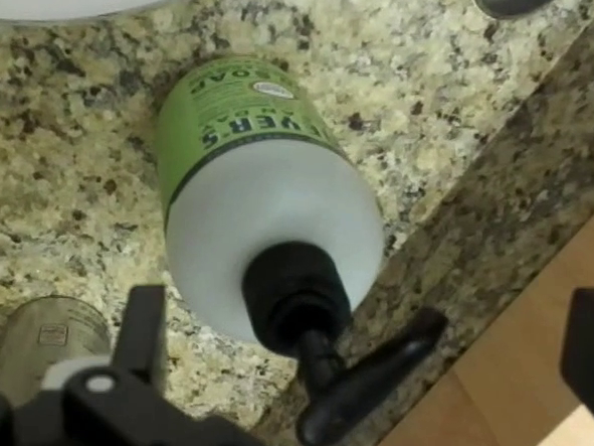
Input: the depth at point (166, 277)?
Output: Approx. 351 millimetres
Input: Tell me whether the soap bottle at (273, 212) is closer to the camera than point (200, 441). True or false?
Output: False
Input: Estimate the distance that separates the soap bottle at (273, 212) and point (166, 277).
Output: Approx. 162 millimetres
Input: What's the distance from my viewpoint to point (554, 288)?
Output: Approx. 274 millimetres
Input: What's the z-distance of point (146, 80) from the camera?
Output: Approx. 304 millimetres
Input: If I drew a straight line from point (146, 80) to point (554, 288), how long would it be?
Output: Approx. 178 millimetres
